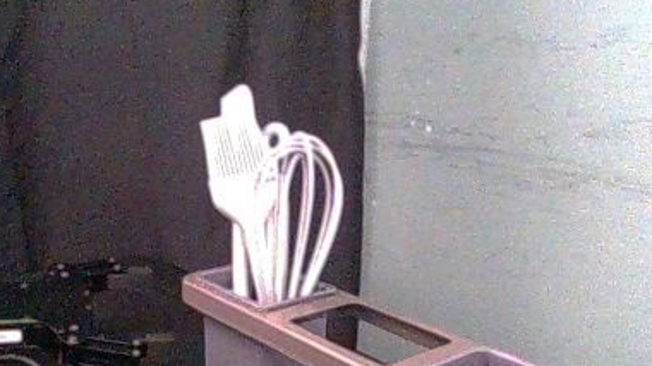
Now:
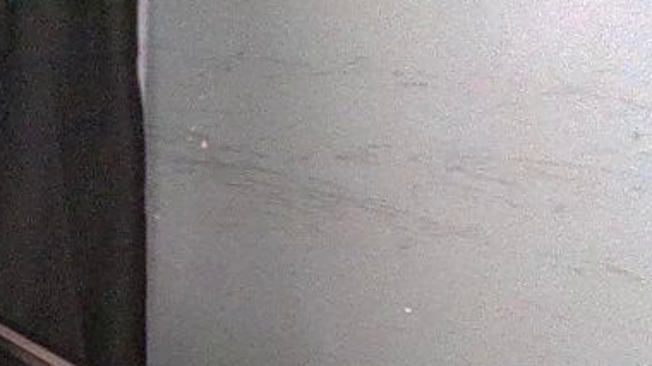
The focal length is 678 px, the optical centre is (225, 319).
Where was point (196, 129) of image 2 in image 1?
[419, 114]
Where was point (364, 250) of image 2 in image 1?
[611, 230]
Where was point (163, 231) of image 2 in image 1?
[380, 215]
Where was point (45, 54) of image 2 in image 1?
[272, 49]
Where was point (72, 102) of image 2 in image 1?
[296, 93]
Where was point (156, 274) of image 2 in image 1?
[371, 258]
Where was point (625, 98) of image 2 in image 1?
out of view
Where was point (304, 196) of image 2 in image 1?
[541, 177]
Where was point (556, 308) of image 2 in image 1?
out of view
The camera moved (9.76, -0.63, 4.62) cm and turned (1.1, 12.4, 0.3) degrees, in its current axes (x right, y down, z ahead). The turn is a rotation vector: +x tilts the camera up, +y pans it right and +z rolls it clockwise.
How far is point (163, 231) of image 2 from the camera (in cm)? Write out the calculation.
Same point in image 1: (380, 215)
Lens distortion: small
Without the rotation = (380, 215) rotated by (-1.1, -12.4, -0.3) degrees = (230, 230)
Disparity in x = 230 - 163 = 67 px
Pixels from centre = 230 - 225 = 5 px
Depth = (focal length · move right - pixels from centre · move ahead) / disparity = (678 · 9.76 - 5 · 4.62) / 67 = (6617.28 - 23.1) / 67 = 6594.18 / 67 = 98.4 cm
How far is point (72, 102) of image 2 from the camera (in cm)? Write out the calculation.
Same point in image 1: (296, 93)
Lens distortion: small
Without the rotation = (296, 93) rotated by (-1.1, -12.4, -0.3) degrees = (148, 107)
Disparity in x = 148 - 72 = 76 px
Pixels from centre = 148 - 225 = -77 px
Depth = (focal length · move right - pixels from centre · move ahead) / disparity = (678 · 9.76 - (-77) · 4.62) / 76 = (6617.28 - (-355.74)) / 76 = 6973.02 / 76 = 91.8 cm
